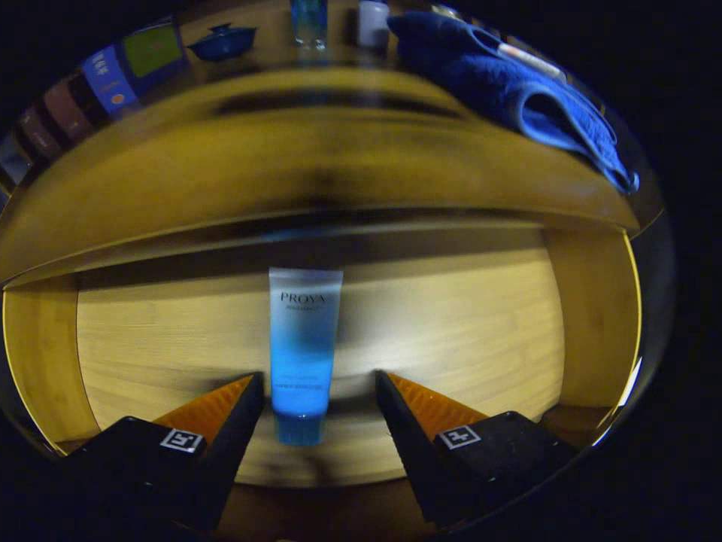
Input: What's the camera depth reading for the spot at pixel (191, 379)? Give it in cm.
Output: 12.8 centimetres
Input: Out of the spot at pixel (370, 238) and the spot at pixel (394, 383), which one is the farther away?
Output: The spot at pixel (370, 238)
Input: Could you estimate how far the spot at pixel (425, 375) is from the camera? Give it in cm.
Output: 15.4 centimetres
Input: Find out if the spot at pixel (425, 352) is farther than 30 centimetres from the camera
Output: No
